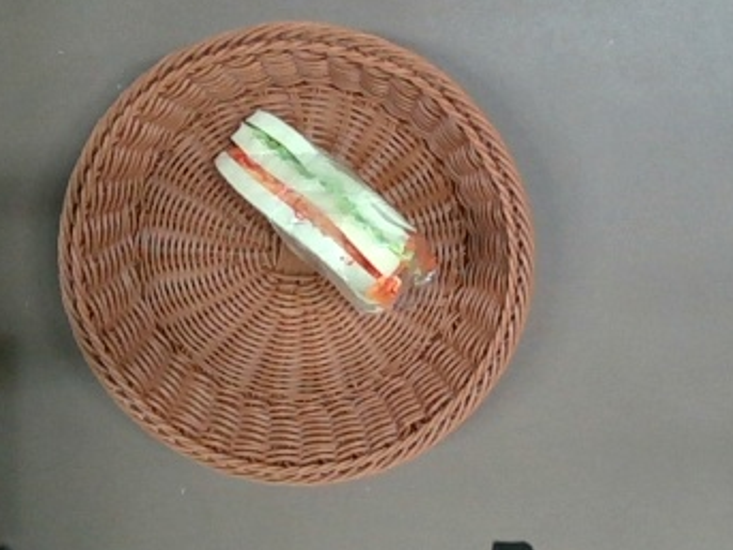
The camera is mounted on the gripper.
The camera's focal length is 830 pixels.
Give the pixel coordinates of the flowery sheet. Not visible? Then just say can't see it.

can't see it

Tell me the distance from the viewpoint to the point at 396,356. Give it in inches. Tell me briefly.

22.3 inches or so.

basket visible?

yes

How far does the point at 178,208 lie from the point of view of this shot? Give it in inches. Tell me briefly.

Its depth is about 21.2 inches.

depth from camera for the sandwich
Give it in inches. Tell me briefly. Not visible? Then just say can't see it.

It's about 17.9 inches away.

